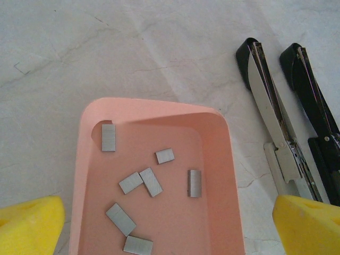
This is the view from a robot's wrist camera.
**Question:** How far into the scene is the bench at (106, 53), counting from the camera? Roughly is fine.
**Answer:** I'd estimate 9 inches.

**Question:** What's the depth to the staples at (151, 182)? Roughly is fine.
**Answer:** I'd say 8 inches.

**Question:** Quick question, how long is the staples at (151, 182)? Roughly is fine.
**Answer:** 1 inch end to end.

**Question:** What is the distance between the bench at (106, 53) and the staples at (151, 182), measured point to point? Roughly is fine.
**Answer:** It comes to 6 inches.

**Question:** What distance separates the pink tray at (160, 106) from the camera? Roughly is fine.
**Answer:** That's 7 inches.

